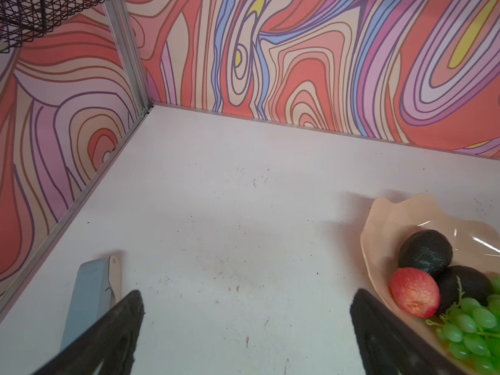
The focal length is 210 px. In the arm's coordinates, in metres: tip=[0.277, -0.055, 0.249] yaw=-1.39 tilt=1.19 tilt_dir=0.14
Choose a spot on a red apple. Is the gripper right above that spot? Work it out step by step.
Red apple: at (413, 285)
Going straight down, the gripper lands at: (224, 355)
Error right in the image: about 0.258 m
Error up in the image: about 0.068 m
Image right, in the arm's axes = (cos(yaw), sin(yaw)) = (cos(-1.39), sin(-1.39)) = (0.180, -0.984)
Image up, in the arm's axes = (-sin(yaw), cos(yaw)) = (0.984, 0.180)
Move = error right * image right + error up * image up = 0.258 * (0.180, -0.984) + 0.068 * (0.984, 0.180) = (0.113, -0.242) m
Goal = tip + move = (0.277, -0.055) + (0.113, -0.242) = (0.390, -0.297) m
Distance to move = sqrt(0.113^2 + (-0.242)^2) = 0.267 m
Lined up (within 0.02 m)? 0.267 >= 0.02, so no
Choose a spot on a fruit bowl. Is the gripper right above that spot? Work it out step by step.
Fruit bowl: at (394, 220)
Going straight down, the gripper lands at: (224, 355)
Error right in the image: about 0.294 m
Error up in the image: about 0.176 m
Image right, in the arm's axes = (cos(yaw), sin(yaw)) = (cos(-1.39), sin(-1.39)) = (0.180, -0.984)
Image up, in the arm's axes = (-sin(yaw), cos(yaw)) = (0.984, 0.180)
Move = error right * image right + error up * image up = 0.294 * (0.180, -0.984) + 0.176 * (0.984, 0.180) = (0.226, -0.258) m
Goal = tip + move = (0.277, -0.055) + (0.226, -0.258) = (0.503, -0.313) m
Distance to move = sqrt(0.226^2 + (-0.258)^2) = 0.343 m
Lined up (within 0.02 m)? 0.343 >= 0.02, so no
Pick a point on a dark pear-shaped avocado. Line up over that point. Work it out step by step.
Dark pear-shaped avocado: at (426, 252)
Going straight down, the gripper lands at: (224, 355)
Error right in the image: about 0.299 m
Error up in the image: about 0.112 m
Image right, in the arm's axes = (cos(yaw), sin(yaw)) = (cos(-1.39), sin(-1.39)) = (0.180, -0.984)
Image up, in the arm's axes = (-sin(yaw), cos(yaw)) = (0.984, 0.180)
Move = error right * image right + error up * image up = 0.299 * (0.180, -0.984) + 0.112 * (0.984, 0.180) = (0.164, -0.274) m
Goal = tip + move = (0.277, -0.055) + (0.164, -0.274) = (0.441, -0.329) m
Distance to move = sqrt(0.164^2 + (-0.274)^2) = 0.319 m
Lined up before moving (within 0.02 m)? 0.319 >= 0.02, so no
